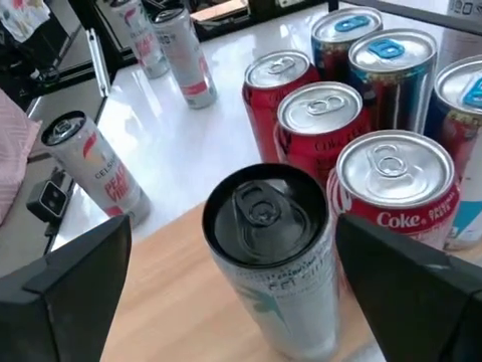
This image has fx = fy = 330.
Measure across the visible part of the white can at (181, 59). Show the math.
Physical size: about 5.2 cm
Edge pixels: (170, 63), (202, 52)
Apparent size = sqrt((202 - 170)^2 + (63 - 52)^2) = 34 px
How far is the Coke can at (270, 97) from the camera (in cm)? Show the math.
Physical size: about 7.6 cm
Edge pixels: (253, 133), (295, 50)
Apparent size = sqrt((295 - 253)^2 + (133 - 50)^2) = 93 px
Depth = focal length * physical size / apparent size = 330 * 7.6 / 93 = 27.0 cm
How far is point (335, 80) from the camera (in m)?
0.255
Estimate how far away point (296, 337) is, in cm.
18.2
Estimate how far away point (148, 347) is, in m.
0.274
